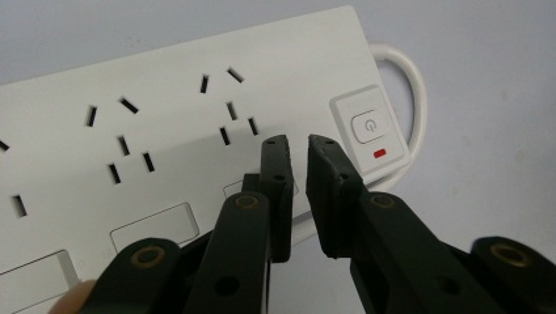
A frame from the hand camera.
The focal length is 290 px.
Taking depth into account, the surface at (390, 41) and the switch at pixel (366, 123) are 0.072 m apart.
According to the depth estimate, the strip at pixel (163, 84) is 0.111 m from the camera.
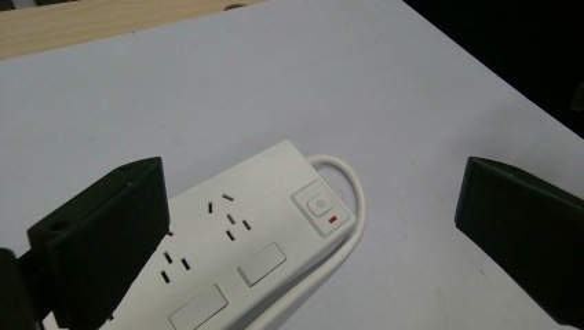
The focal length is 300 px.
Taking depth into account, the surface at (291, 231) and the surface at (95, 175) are 0.148 m apart.
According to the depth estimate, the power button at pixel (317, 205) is 0.214 m from the camera.
